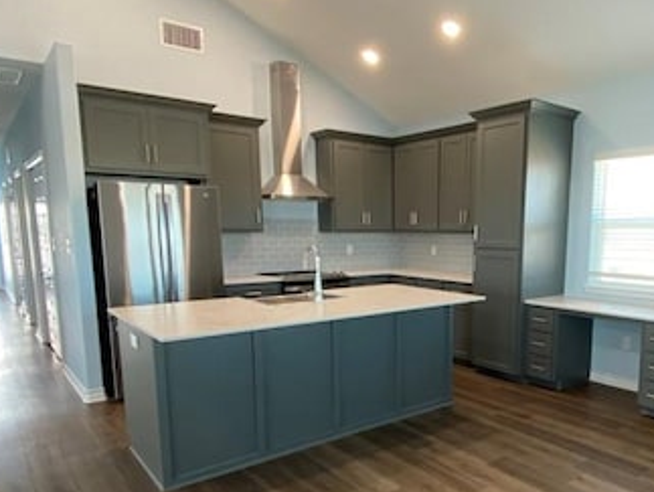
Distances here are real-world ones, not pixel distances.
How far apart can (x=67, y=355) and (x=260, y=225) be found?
221cm

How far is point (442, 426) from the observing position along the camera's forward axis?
370cm

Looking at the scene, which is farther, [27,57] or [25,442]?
[27,57]

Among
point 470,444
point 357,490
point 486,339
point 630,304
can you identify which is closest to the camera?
point 357,490

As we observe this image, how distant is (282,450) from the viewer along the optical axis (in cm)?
336

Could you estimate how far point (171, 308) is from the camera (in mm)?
3608

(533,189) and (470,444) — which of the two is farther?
(533,189)

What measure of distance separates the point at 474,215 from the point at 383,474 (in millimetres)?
2995

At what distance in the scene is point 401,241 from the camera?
7103 millimetres

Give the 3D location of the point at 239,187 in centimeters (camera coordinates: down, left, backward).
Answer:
(-58, 83, -592)

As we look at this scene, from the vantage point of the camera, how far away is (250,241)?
6.30 m

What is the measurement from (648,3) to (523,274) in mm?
2274

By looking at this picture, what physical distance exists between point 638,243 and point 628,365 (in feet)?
3.61

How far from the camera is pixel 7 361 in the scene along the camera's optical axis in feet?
20.5

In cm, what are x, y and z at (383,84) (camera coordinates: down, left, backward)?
(-182, -72, -626)

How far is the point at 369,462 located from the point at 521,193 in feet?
8.97

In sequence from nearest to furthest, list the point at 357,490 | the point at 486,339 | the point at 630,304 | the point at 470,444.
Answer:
the point at 357,490 → the point at 470,444 → the point at 630,304 → the point at 486,339

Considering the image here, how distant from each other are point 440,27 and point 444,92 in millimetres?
1034

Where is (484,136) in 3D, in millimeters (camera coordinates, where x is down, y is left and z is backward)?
(-1022, -1530, -4952)

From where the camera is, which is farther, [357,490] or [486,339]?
[486,339]

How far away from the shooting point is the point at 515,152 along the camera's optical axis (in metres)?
4.66

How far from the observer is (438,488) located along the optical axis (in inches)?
110

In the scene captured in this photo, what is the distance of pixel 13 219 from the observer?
9386 millimetres
